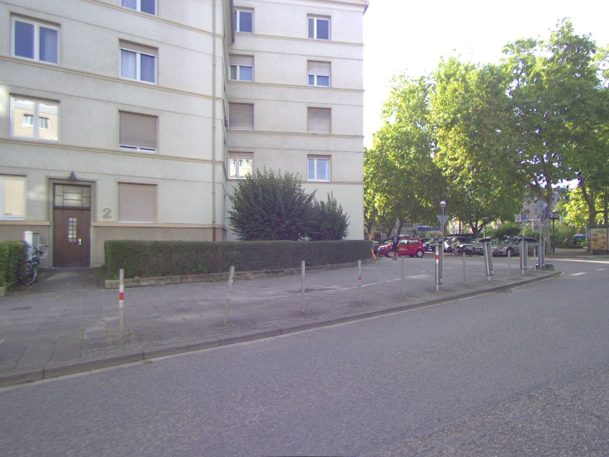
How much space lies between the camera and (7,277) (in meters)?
9.53

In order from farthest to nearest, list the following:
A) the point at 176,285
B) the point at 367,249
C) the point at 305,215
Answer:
the point at 367,249 > the point at 305,215 > the point at 176,285

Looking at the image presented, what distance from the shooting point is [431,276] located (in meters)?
12.2

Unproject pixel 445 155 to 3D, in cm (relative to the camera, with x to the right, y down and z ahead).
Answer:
(1205, -599, 3185)

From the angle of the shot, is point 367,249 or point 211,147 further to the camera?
point 367,249

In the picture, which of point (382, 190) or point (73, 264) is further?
point (382, 190)

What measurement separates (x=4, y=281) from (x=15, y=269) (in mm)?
1406

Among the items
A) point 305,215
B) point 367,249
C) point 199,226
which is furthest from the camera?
point 367,249

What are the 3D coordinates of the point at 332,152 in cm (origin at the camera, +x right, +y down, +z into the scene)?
(186, -485, 2488)

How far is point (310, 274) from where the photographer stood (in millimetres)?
12382

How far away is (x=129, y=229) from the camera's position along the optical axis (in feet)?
53.8

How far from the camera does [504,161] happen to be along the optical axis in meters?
27.4

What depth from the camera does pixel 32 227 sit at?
48.3ft

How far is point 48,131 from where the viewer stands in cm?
1755

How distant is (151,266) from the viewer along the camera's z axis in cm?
1042

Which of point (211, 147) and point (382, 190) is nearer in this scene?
point (211, 147)

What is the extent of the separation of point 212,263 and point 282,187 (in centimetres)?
574

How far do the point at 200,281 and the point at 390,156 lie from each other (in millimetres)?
39435

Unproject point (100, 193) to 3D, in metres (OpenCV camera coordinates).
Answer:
(-8.59, -1.40, 15.88)

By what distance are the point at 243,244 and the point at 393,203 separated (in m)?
53.0

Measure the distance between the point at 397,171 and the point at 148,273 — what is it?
36073 millimetres

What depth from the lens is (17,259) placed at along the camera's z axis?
11.0 metres

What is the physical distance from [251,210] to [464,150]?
19135mm
